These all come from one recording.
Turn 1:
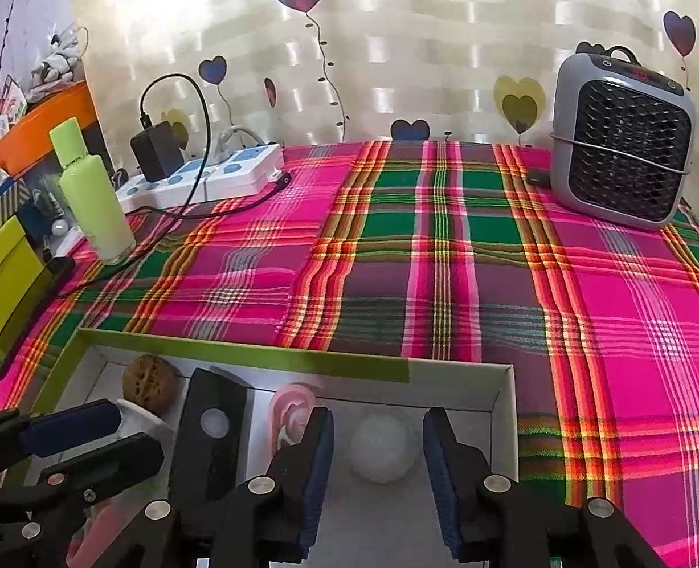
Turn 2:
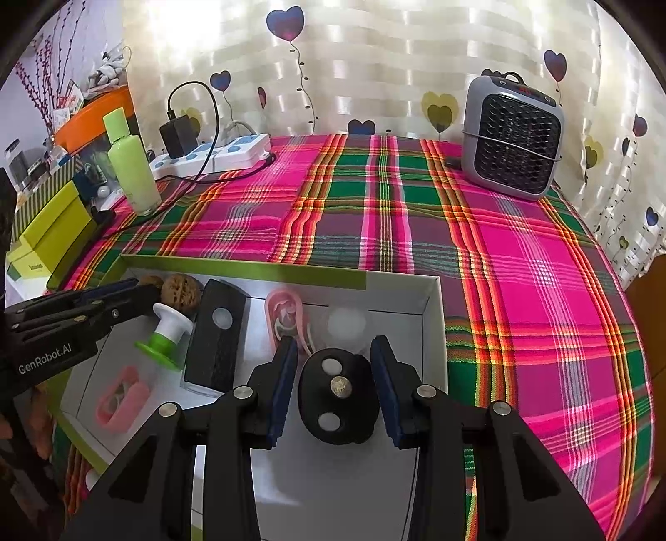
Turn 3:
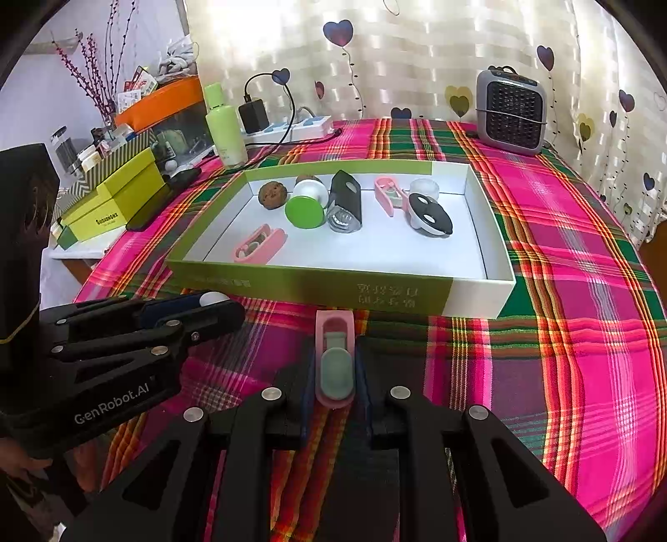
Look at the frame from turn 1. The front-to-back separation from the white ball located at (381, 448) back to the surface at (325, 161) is 24.9 centimetres.
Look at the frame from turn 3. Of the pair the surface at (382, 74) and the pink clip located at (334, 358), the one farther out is the surface at (382, 74).
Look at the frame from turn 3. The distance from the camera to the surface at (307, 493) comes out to 9.2 centimetres.
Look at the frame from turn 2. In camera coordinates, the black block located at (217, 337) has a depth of 12.4 centimetres.
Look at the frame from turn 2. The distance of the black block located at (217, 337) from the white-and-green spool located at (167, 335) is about 3.4 centimetres.
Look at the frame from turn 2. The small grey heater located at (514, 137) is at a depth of 18.0 centimetres.
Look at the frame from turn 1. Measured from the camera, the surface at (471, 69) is 34.2 centimetres away.
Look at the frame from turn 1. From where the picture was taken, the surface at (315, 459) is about 8.5 centimetres away.
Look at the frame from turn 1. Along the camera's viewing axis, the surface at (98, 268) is 30.0 centimetres out.
